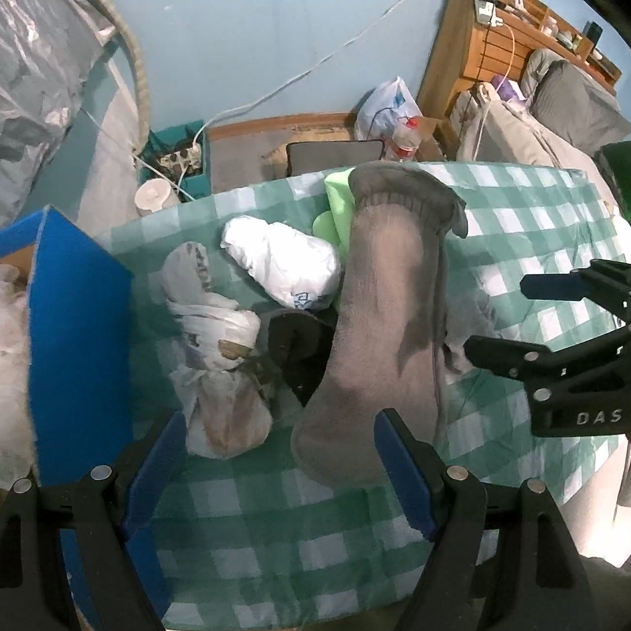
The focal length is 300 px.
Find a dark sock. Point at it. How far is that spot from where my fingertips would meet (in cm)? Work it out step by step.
Where the fingertips would meet: pixel (277, 407), depth ≈ 13.1 cm
Dark sock: pixel (299, 343), depth ≈ 18.0 cm
Ahead = object depth − fingertip depth = 18.0 − 13.1 = 4.9 cm
Right of the fingertips ≈ 1.3 cm
Down from the fingertips ≈ -2.6 cm
Total distance = √(ahead² + right² + down²) = √(4.9² + 1.3² + (-2.6)²) = 5.7 cm
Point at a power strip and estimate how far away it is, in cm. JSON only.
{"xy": [177, 157], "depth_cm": 99.9}
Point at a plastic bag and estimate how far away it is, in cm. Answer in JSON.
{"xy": [387, 108], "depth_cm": 84.5}
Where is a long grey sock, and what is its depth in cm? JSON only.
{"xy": [383, 314], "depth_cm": 15.4}
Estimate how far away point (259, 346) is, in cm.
19.8
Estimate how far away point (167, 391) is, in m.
0.212
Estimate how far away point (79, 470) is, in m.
0.127
